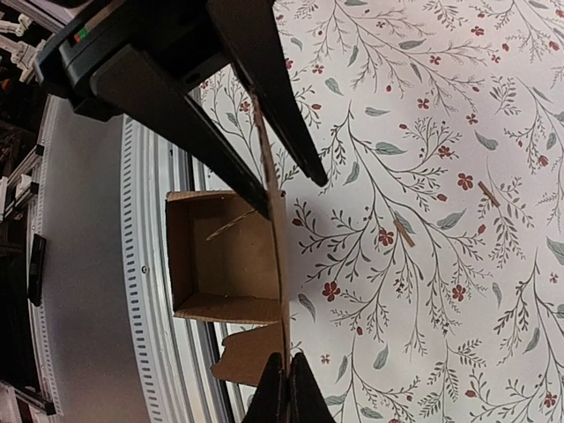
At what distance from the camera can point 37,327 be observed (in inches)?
19.79

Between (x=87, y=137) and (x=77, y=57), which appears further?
(x=87, y=137)

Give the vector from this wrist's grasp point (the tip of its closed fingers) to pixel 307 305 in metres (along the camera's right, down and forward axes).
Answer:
(0.022, 0.042, 0.195)

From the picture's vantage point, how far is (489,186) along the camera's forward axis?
0.241 meters

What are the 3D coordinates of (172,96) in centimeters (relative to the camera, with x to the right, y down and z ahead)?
(-3.5, -3.6, 8.6)

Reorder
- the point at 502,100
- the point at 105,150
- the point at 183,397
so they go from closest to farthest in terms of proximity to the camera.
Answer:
1. the point at 502,100
2. the point at 183,397
3. the point at 105,150

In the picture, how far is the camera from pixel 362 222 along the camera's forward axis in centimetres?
28.4

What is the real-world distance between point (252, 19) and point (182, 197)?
190mm

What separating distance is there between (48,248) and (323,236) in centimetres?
59.8

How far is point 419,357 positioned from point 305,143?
24.0cm

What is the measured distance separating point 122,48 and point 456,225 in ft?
0.920

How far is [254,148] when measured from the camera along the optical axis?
348 mm

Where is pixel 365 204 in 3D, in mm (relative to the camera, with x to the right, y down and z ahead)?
(79, -6, 286)

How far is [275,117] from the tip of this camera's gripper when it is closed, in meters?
0.083

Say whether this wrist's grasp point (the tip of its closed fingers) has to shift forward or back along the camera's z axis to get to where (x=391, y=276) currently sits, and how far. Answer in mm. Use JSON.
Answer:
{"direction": "forward", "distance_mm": 170}

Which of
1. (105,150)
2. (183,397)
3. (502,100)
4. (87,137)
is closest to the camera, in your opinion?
(502,100)

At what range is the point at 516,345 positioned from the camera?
20.1 cm

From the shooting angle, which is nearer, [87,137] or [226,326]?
[226,326]

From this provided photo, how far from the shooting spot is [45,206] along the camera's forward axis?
0.555 metres

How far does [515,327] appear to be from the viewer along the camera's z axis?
205mm

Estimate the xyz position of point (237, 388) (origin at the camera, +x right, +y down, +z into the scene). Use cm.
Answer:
(-1.2, 4.7, 6.9)

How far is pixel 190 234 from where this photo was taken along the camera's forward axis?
27.3cm

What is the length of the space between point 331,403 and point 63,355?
64.0 cm

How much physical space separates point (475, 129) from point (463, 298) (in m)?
0.166

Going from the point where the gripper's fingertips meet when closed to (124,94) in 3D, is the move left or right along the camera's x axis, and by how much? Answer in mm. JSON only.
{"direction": "left", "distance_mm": 51}

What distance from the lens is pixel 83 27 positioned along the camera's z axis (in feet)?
0.241

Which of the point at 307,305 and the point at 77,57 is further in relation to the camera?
the point at 307,305
